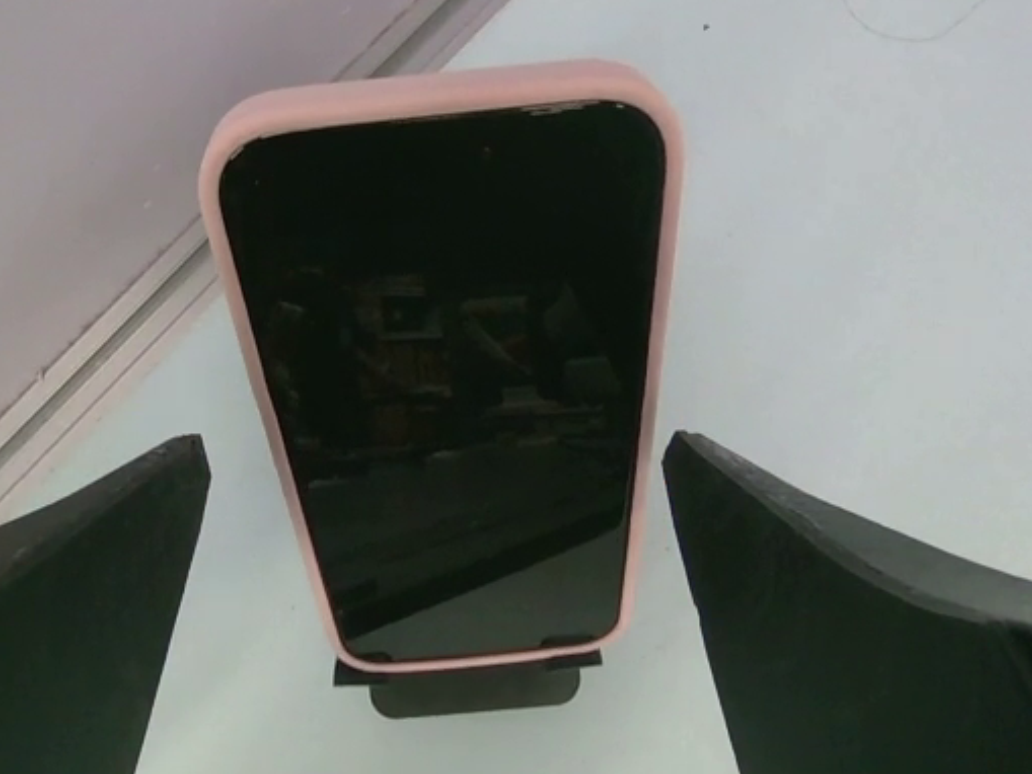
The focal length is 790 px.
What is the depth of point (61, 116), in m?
0.243
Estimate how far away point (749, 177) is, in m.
0.304
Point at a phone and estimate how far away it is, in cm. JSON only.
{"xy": [443, 248], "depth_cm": 12.7}
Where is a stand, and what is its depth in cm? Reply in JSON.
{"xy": [497, 683], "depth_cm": 26.1}
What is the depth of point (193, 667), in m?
0.279
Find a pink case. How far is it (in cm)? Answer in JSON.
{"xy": [457, 92], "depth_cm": 11.3}
